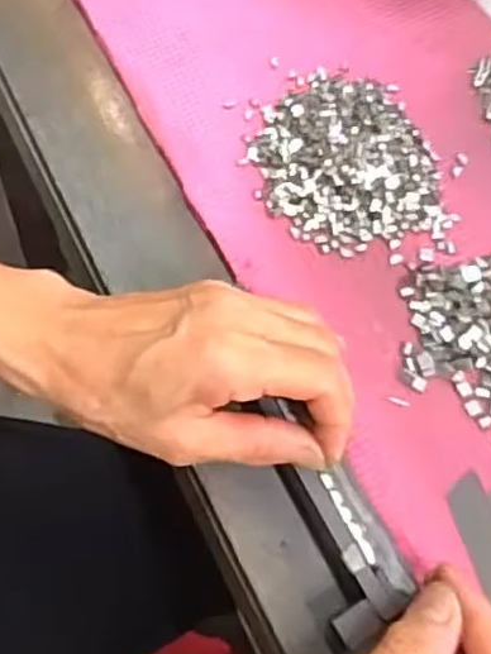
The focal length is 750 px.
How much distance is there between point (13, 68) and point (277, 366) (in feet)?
0.802

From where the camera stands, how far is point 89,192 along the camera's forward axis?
382 mm

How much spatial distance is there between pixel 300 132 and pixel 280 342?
14.8 centimetres

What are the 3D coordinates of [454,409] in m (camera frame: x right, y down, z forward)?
(0.096, 0.036, 0.369)

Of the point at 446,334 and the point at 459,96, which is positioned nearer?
the point at 446,334

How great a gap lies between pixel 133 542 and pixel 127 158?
33.6 centimetres

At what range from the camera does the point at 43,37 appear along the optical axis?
1.341 feet

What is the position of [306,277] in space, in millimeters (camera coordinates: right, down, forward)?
(30, -26, 378)

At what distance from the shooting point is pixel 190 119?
15.61 inches

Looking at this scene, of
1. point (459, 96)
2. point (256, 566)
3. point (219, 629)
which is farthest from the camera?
point (219, 629)

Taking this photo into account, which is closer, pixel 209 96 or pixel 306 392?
pixel 306 392

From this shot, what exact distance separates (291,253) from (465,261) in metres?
0.088

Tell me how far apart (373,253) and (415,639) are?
0.175 meters

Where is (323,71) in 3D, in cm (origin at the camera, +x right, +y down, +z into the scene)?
(4.4, -14.5, 41.4)

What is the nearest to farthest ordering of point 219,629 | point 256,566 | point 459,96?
point 256,566, point 459,96, point 219,629

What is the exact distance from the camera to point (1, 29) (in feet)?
1.348

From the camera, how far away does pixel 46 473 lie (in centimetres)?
53.5

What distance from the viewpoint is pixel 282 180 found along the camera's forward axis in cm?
38.7

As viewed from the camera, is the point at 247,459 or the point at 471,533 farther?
the point at 471,533

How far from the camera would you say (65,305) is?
30.4 centimetres

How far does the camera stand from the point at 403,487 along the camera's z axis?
1.170 feet

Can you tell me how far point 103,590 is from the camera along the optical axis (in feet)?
1.933

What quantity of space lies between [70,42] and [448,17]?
0.737 feet
